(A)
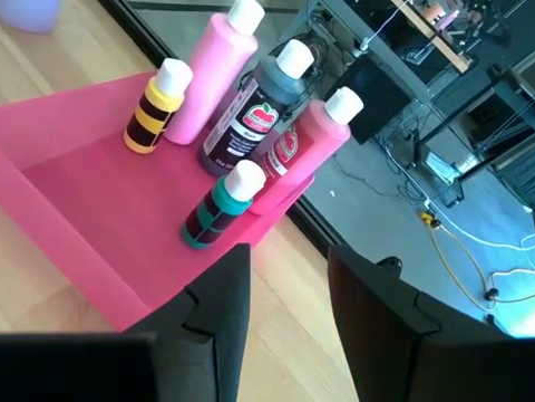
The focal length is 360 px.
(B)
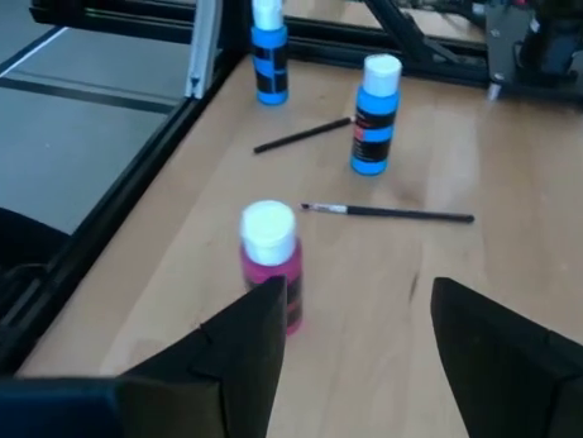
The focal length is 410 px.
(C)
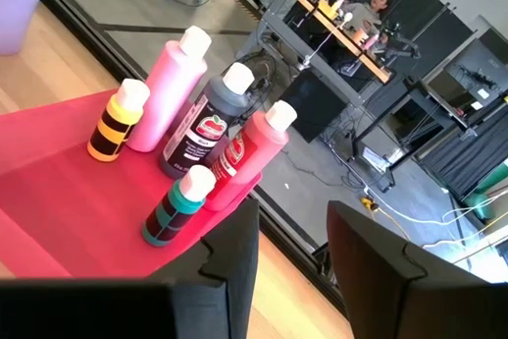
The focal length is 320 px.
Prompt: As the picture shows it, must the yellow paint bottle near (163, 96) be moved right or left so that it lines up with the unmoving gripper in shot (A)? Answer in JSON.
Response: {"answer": "right"}

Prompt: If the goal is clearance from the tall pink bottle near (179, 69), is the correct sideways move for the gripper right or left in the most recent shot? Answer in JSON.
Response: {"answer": "right"}

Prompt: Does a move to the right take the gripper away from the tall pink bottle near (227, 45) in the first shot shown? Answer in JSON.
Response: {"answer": true}

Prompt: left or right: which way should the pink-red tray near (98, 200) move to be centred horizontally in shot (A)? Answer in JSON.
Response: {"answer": "right"}

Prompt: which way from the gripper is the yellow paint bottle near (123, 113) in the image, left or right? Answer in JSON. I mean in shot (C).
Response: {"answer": "left"}

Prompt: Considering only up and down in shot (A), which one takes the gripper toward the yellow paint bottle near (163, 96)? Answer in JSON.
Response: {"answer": "up"}

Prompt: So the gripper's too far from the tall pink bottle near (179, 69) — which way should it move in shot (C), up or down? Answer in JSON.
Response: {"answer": "up"}

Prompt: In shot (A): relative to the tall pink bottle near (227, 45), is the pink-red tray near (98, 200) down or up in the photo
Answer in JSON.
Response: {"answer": "down"}

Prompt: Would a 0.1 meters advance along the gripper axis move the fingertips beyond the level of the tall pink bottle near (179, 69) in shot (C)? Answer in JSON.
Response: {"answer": false}

